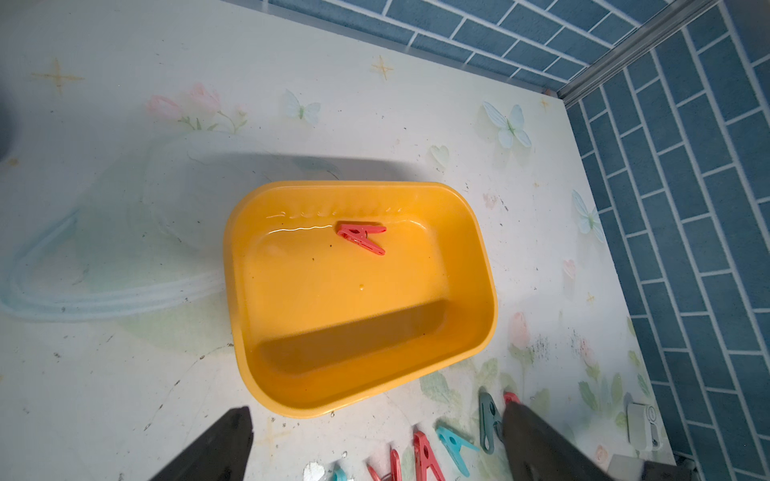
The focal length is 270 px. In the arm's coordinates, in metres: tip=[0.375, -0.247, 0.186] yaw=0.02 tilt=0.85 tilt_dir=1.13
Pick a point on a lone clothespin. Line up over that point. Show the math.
Lone clothespin: at (362, 238)
Where the gripper would land: (291, 365)
Gap right in the image ≈ 0.063 m
Gap up in the image ≈ 0.118 m
Image right, in the arm's axes = (cos(yaw), sin(yaw)) = (cos(0.02), sin(0.02)) = (1.000, 0.020)
Image up, in the arm's axes = (-sin(yaw), cos(yaw)) = (-0.020, 1.000)
Move = gap right × image right + gap up × image up = 0.063 × (1.000, 0.020) + 0.118 × (-0.020, 1.000) = (0.061, 0.119) m
New position = tip + move = (0.375, -0.247) + (0.061, 0.119) = (0.436, -0.128) m
Distance to move = √(0.061² + 0.119²) = 0.134 m
Lined up before the move (within 0.02 m)? 0.134 ≥ 0.02, so no
